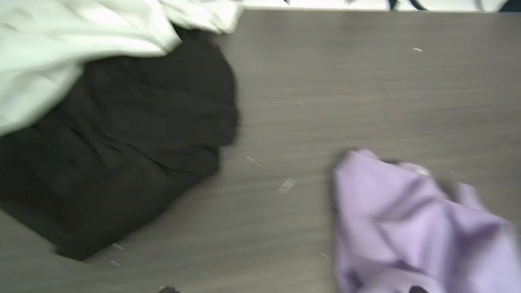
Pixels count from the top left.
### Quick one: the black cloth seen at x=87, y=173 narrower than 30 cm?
Yes.

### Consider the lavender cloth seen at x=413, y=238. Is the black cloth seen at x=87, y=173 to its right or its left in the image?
Left.

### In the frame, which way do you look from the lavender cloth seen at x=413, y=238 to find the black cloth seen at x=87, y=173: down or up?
Up.

